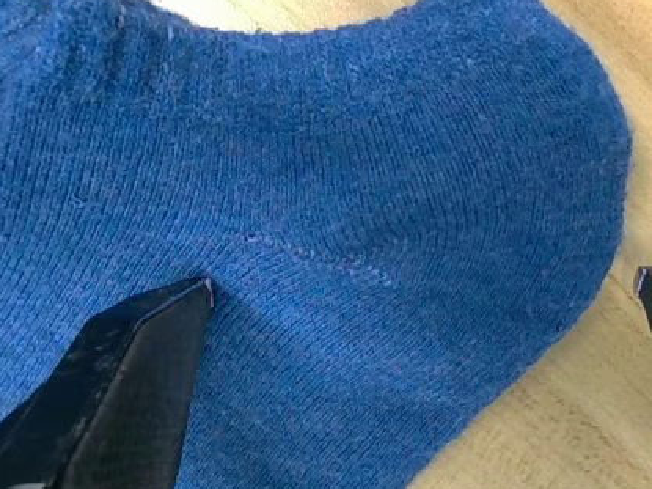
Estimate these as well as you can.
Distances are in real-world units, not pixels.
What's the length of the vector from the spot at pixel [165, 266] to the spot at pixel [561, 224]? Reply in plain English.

The distance of the spot at pixel [165, 266] from the spot at pixel [561, 224] is about 0.064 m.

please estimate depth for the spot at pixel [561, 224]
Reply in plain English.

The spot at pixel [561, 224] is at a depth of 0.097 m.

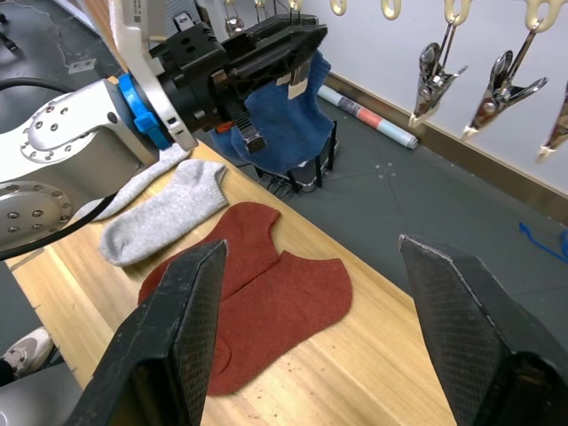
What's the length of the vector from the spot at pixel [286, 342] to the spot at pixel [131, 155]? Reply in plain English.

The distance of the spot at pixel [286, 342] from the spot at pixel [131, 155] is about 0.233 m.

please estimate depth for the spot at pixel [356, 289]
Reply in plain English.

The spot at pixel [356, 289] is at a depth of 0.376 m.

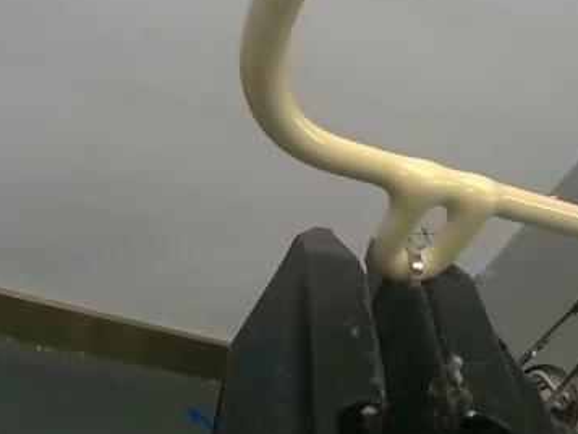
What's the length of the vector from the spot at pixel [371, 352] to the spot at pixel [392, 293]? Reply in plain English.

The distance of the spot at pixel [371, 352] from the spot at pixel [392, 293] is about 0.016 m.

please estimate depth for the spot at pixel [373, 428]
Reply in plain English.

The spot at pixel [373, 428] is at a depth of 0.063 m.

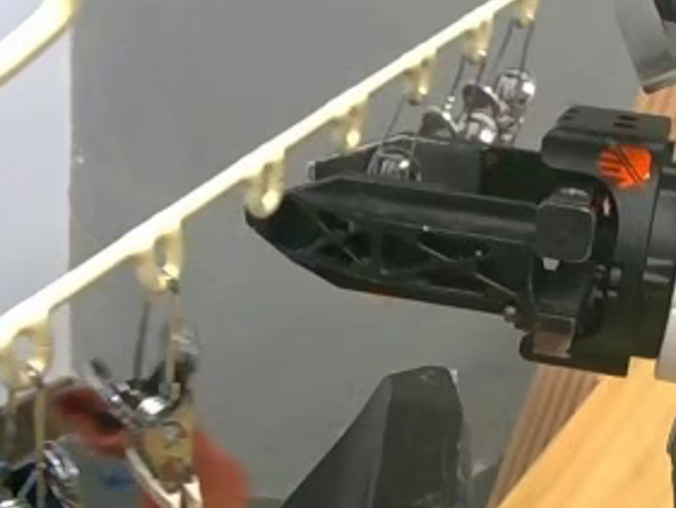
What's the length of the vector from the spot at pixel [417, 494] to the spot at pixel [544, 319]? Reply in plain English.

The distance of the spot at pixel [417, 494] from the spot at pixel [544, 319] is about 0.146 m.

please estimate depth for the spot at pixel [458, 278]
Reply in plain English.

The spot at pixel [458, 278] is at a depth of 0.216 m.

